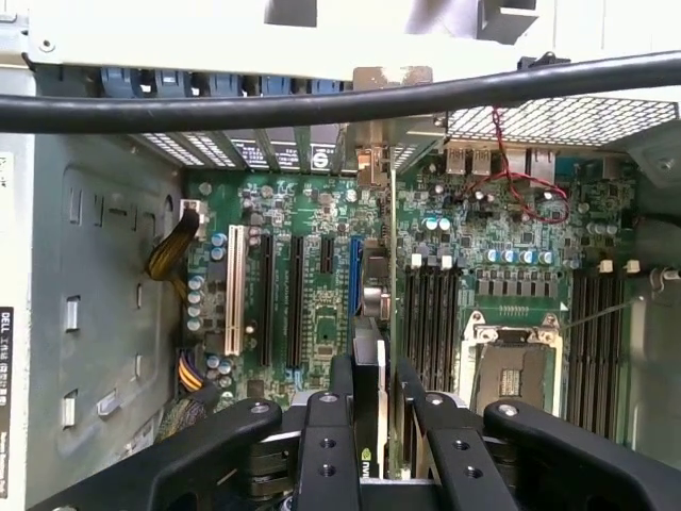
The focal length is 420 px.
[INFO] d(the surface at (82, 258), the surface at (111, 235)) (inches): 1.0
[INFO] the surface at (111, 235) range from camera (inches): 7.7
[INFO] distance from camera to the surface at (315, 247) (inches): 11.5
[INFO] which farther the surface at (82, 258) or the surface at (293, 312): surface at (293, 312)
[INFO] measured depth of the surface at (233, 244) (inches): 10.8
[INFO] farther target (the surface at (482, 224), the surface at (337, 481)): surface at (482, 224)
[INFO] straight-line distance the surface at (315, 247) to the surface at (482, 224) (inches): 4.7
